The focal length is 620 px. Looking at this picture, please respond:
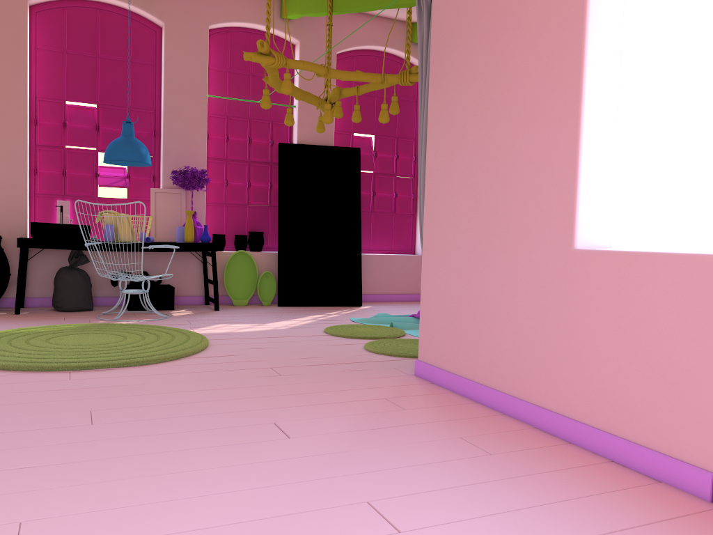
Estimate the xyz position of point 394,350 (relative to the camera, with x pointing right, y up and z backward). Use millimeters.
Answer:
(311, -623, -5054)

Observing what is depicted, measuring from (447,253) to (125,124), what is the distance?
4.63 m

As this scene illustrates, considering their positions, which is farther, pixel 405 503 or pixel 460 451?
pixel 460 451

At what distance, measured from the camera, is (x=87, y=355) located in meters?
4.33

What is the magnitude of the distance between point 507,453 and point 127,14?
726 centimetres

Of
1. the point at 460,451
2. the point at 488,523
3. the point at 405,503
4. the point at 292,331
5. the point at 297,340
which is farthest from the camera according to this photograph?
the point at 292,331

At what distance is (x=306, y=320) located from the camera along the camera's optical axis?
274 inches

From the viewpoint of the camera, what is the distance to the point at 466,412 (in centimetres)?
341

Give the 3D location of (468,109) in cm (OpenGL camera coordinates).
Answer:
(68, 101, -376)

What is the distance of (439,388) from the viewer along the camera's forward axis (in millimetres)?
3942

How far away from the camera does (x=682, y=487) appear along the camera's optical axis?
2.41 meters

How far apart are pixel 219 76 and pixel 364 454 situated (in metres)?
6.75

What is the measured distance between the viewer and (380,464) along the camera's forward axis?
8.48 ft

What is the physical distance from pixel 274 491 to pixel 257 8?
735 centimetres

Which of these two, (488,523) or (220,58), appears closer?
(488,523)

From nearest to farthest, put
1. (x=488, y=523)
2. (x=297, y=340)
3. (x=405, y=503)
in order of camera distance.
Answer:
(x=488, y=523) → (x=405, y=503) → (x=297, y=340)

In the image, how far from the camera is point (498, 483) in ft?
7.95

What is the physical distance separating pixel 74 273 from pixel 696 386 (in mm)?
6423

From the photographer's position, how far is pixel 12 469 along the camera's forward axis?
2399 millimetres

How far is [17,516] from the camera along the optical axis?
6.61ft

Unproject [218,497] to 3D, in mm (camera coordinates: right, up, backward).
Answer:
(-493, -798, -2216)

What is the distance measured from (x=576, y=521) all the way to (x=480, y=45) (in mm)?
2677
